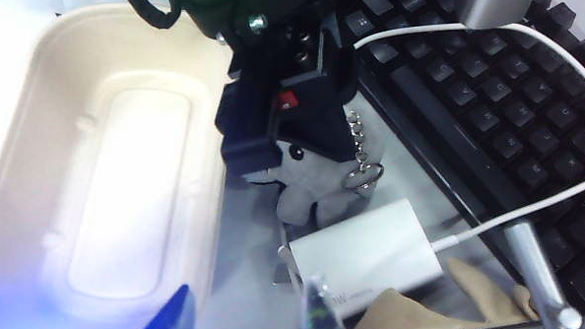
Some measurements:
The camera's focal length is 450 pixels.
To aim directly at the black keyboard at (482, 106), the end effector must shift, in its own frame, down.
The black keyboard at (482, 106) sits 211 millimetres from the gripper's fingertips.
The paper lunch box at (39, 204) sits 198 millimetres from the gripper's fingertips.
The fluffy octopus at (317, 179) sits 142 millimetres from the gripper's fingertips.
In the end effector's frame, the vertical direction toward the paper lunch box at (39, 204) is down.
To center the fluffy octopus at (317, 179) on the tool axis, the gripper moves 21 millimetres to the right and 71 millimetres down.
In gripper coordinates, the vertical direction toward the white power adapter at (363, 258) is down.
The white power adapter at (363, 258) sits 139 millimetres from the gripper's fingertips.
